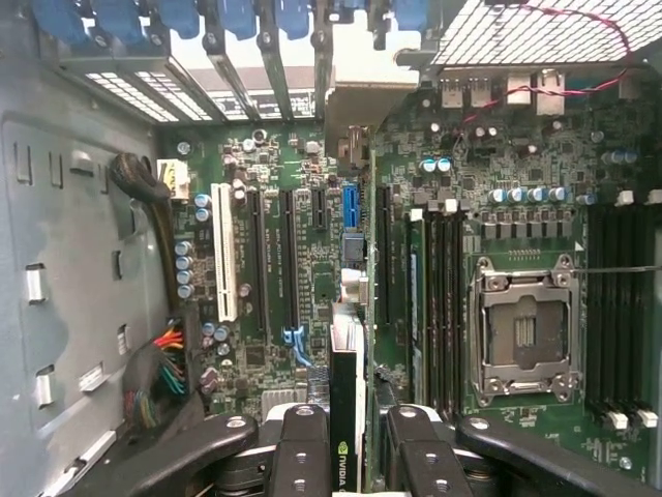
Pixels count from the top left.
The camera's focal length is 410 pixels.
The photo places the point at (259, 28) at a depth of 0.148 metres.
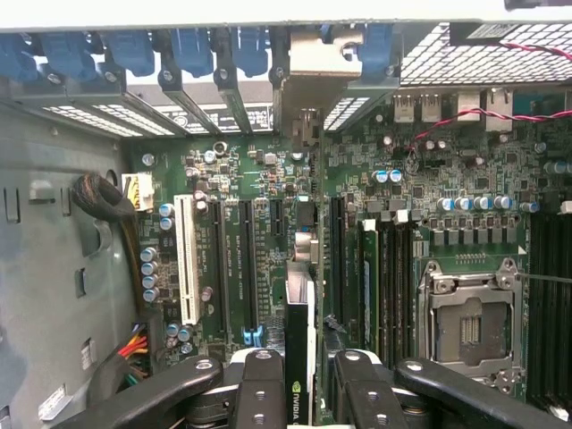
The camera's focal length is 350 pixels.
The photo places the point at (358, 21) at a depth of 0.089 metres.
